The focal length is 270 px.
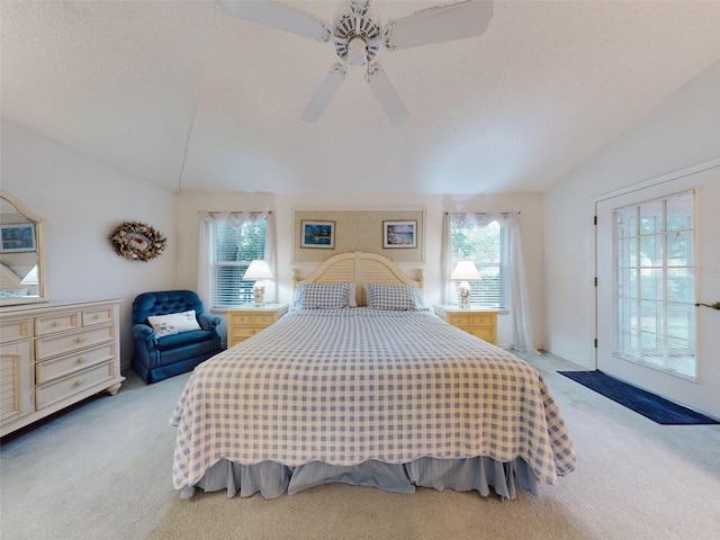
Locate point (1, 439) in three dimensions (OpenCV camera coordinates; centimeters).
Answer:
(-250, 118, 186)

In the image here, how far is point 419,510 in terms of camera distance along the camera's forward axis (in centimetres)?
131

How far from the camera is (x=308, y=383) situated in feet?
4.42

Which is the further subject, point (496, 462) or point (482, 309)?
point (482, 309)

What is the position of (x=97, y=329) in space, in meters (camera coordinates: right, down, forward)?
(-2.33, 0.52, 2.36)

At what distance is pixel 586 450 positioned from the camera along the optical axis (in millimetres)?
1759

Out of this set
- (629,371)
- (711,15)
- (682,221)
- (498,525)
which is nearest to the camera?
(498,525)

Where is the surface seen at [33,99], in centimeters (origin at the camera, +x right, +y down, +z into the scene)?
(-253, -132, 207)

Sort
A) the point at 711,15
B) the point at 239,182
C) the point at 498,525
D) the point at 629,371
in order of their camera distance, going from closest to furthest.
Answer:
the point at 498,525 → the point at 711,15 → the point at 629,371 → the point at 239,182

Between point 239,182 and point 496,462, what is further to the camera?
point 239,182

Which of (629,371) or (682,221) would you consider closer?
(682,221)

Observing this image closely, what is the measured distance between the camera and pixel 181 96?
2.22 metres

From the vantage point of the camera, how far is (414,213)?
3.86 meters

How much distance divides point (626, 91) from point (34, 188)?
5257 mm

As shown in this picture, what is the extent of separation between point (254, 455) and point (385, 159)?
2960mm

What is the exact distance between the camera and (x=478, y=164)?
10.5 ft

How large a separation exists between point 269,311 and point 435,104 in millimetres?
2822

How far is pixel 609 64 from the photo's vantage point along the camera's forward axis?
6.87ft

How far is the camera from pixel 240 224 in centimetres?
384

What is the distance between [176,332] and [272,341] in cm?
203

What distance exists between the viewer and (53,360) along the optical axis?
6.63 ft

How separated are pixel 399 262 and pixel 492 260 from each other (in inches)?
55.0

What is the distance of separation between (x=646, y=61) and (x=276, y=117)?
306cm
